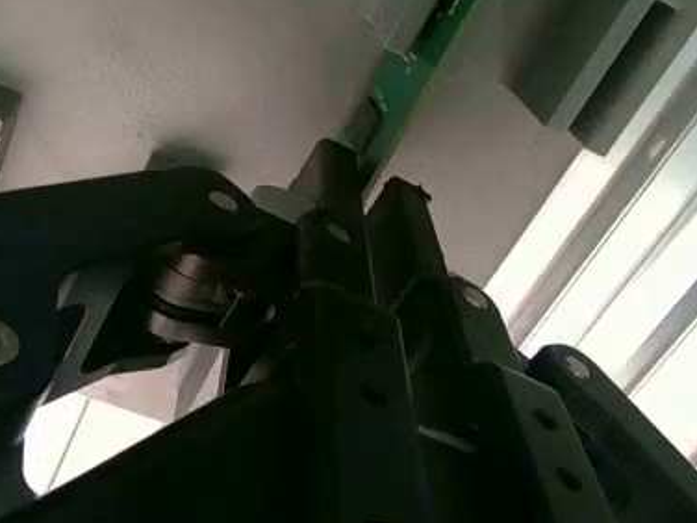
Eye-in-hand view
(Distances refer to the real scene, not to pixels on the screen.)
How far is the spot at x=549, y=332 away from the spot at x=547, y=518? 13.5 cm.
I'd like the distance from the camera to the spot at x=256, y=444. 8.0 cm.
Can you tell me which is farther away, the spot at x=106, y=184 or the spot at x=675, y=312? The spot at x=675, y=312.
Can you estimate how far the spot at x=662, y=399 is from the spot at x=675, y=312? 3.1 cm.
Could you estimate how far the spot at x=49, y=13 is from the camera? 14.6 cm.
Please report the distance between the lens and the spot at x=547, y=518. 7.8 cm.
The spot at x=106, y=184 to the spot at x=256, y=444, how far? 4.7 cm.
the depth at the spot at x=662, y=399? 22.4 cm.
